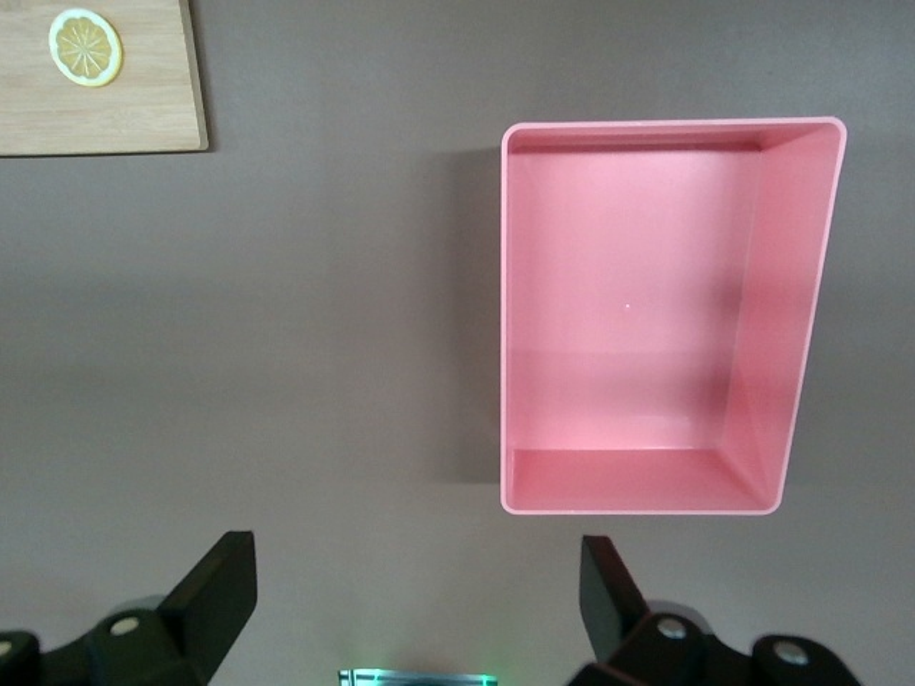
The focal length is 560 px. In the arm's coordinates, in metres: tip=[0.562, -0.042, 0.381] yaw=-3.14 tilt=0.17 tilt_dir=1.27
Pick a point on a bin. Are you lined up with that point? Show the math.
Bin: pixel (802, 287)
Where the gripper would land: (465, 297)
Error right in the picture ≈ 0.266 m
Error up in the picture ≈ 0.027 m
Picture right, in the arm's axes = (cos(yaw), sin(yaw)) = (cos(-3.14), sin(-3.14)) = (-1.000, -0.002)
Picture up, in the arm's axes = (-sin(yaw), cos(yaw)) = (0.002, -1.000)
Move = error right * picture right + error up * picture up = 0.266 * (-1.000, -0.002) + 0.027 * (0.002, -1.000) = (-0.266, -0.028) m
Goal = tip + move = (0.562, -0.042) + (-0.266, -0.028) = (0.296, -0.070) m
Distance to move = sqrt((-0.266)^2 + (-0.028)^2) = 0.267 m
Lined up (within 0.02 m)? 0.267 >= 0.02, so no
